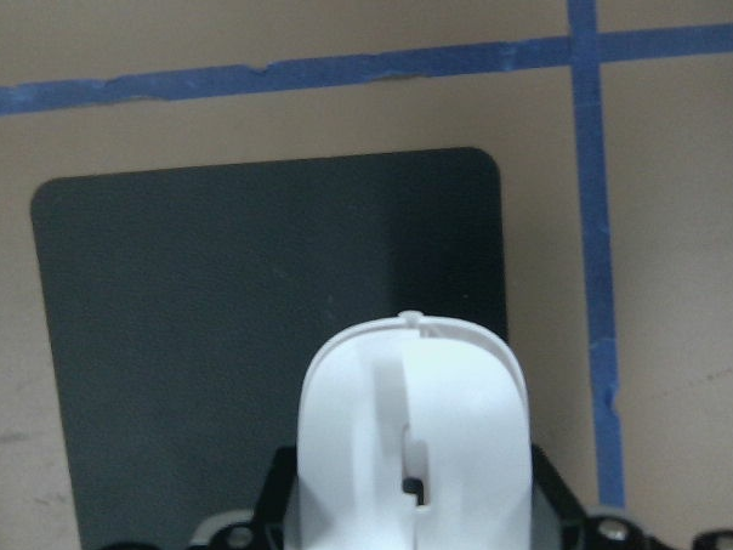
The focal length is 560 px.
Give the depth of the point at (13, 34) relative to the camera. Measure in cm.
Maybe 19.1 cm.

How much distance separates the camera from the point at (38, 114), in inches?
Somewhere near 7.6 in.

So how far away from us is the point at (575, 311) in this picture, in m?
It's about 0.204 m away.

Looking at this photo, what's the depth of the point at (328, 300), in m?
0.201 m from the camera.

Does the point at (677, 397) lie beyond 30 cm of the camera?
No

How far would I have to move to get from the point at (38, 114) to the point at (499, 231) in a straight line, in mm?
The distance is about 165 mm.

